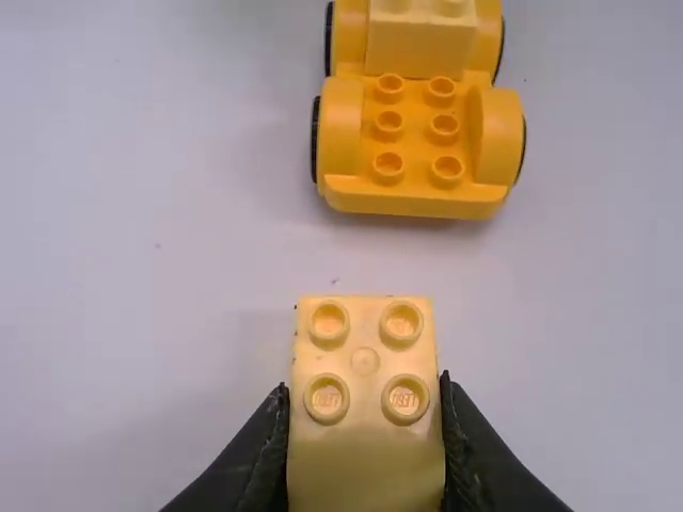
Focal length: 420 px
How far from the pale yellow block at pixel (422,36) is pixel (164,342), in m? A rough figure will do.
0.12 meters

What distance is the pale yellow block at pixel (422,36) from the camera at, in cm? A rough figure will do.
12 centimeters

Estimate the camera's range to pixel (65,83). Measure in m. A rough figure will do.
0.16 meters

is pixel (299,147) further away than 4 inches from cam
yes

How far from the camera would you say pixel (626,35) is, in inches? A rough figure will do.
7 inches

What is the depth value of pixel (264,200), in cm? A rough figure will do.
14 centimeters

